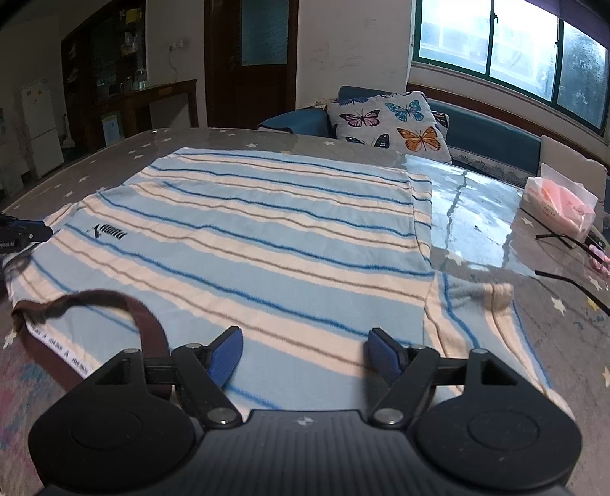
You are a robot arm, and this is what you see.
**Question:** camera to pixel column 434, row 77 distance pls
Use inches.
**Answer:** 67.6 inches.

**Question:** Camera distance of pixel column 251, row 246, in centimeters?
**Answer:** 24.2 centimeters.

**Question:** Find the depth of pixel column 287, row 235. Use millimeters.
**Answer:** 256 millimeters.

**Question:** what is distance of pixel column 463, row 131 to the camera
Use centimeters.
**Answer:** 135.5 centimeters.

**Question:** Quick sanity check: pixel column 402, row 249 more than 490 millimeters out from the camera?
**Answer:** No.

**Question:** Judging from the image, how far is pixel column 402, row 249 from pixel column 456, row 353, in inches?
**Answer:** 4.3 inches.

